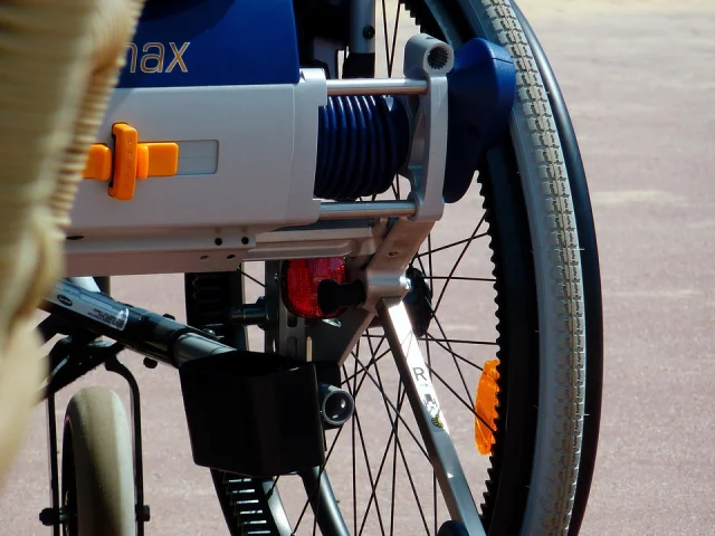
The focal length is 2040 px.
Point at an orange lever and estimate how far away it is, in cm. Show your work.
Pixel: (130, 161)
Endpoints: (85, 168), (178, 154)
Size in the image = sqrt((178 - 85)^2 + (168 - 154)^2) = 94 px
Physical size: about 8.0 cm
Depth = focal length * physical size / size in the image = 2040 * 8.0 / 94 = 173.6 cm
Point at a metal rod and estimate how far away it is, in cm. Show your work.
Pixel: (377, 86)
Endpoints: (327, 86), (427, 86)
Size in the image = 427 - 327 = 100 px
Physical size: about 9.0 cm
Depth = focal length * physical size / size in the image = 2040 * 9.0 / 100 = 183.6 cm
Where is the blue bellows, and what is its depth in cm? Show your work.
Pixel: (360, 146)
Endpoints: (331, 199), (387, 97)
Size in the image = sqrt((387 - 331)^2 + (199 - 97)^2) = 116 px
Physical size: about 11.1 cm
Depth = focal length * physical size / size in the image = 2040 * 11.1 / 116 = 195.2 cm
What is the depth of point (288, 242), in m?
1.998
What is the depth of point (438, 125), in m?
1.876
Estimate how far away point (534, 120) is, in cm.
196.8
